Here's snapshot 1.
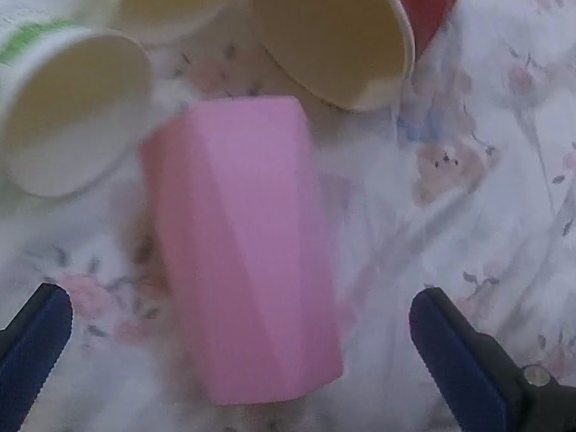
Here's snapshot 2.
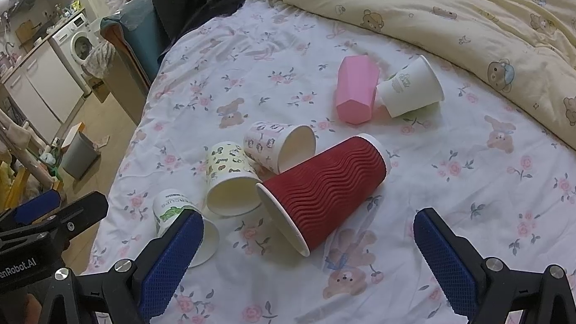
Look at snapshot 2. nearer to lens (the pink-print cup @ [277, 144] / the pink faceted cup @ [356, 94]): the pink-print cup
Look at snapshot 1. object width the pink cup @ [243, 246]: 5.7 centimetres
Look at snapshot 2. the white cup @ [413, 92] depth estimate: 31.9 centimetres
